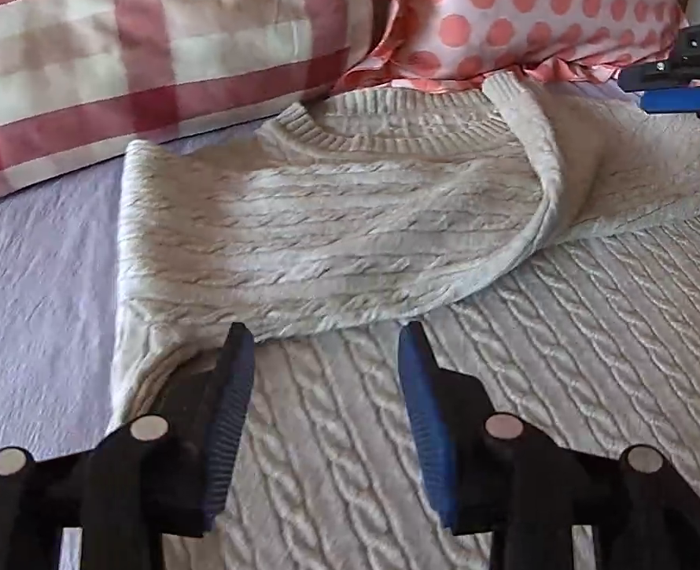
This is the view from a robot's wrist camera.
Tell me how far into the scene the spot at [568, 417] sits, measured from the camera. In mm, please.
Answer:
The camera is 190 millimeters from the spot at [568, 417].
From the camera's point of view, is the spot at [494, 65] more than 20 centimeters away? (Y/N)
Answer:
Y
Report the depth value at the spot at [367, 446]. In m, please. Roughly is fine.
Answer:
0.19 meters.
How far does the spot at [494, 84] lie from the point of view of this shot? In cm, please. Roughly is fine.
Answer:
I'd estimate 37 centimeters.
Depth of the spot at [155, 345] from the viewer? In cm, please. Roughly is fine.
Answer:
Maybe 21 centimeters.
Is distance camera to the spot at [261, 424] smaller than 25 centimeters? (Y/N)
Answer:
Y
